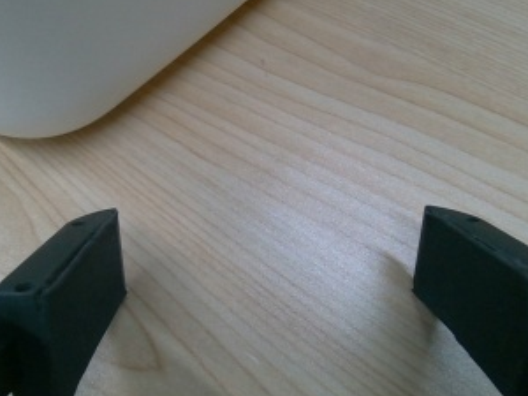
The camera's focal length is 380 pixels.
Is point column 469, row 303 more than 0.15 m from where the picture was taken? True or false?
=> False
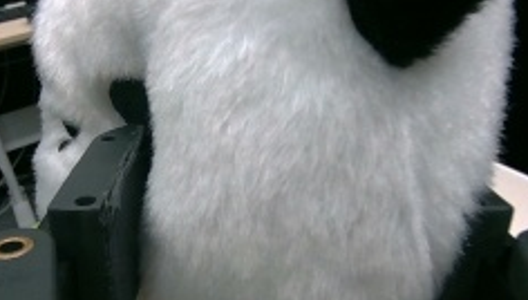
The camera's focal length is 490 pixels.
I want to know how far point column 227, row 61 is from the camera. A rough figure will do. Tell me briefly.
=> Approximately 0.08 m.
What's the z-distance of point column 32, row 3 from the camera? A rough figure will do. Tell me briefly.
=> 1.76 m from the camera.
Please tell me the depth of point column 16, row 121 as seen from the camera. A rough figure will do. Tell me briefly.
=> 1.88 m or so.
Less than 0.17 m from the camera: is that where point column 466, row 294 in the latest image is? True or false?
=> True
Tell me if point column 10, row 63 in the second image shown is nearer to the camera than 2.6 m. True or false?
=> True
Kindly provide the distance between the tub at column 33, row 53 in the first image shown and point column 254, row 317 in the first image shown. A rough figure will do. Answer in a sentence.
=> I'd say 0.09 m.
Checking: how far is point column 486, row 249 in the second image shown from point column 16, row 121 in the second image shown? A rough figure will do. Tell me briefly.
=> Just about 2.07 m.
